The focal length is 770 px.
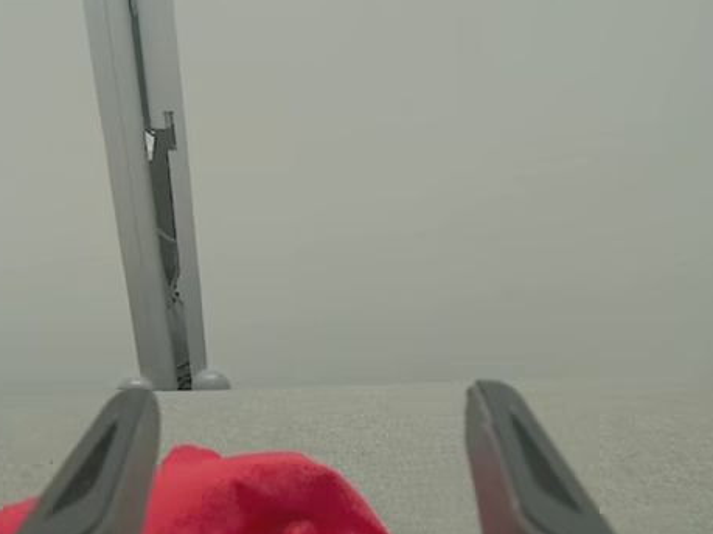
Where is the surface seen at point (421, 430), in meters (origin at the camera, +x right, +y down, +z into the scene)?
(0.034, 0.088, 0.412)

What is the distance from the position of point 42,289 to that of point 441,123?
0.40 meters

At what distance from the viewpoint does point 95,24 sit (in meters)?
0.64

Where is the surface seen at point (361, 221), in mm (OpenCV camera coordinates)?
(3, -42, 716)

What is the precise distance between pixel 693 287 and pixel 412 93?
0.33 meters

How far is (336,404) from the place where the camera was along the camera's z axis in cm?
44.2

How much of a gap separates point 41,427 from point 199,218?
0.33 meters

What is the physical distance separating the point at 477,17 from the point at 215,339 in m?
0.38

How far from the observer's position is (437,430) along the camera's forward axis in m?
0.41

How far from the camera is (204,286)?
735 millimetres

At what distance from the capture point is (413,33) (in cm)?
65.8

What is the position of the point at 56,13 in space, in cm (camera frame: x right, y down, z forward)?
(-25.2, -21.4, 62.9)

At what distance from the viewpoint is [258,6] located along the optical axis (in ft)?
2.12

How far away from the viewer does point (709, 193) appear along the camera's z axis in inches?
28.26

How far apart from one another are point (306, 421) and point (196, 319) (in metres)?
0.35

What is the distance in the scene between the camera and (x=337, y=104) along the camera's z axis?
0.68 m

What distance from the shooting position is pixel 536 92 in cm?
67.9

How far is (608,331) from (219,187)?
399 millimetres
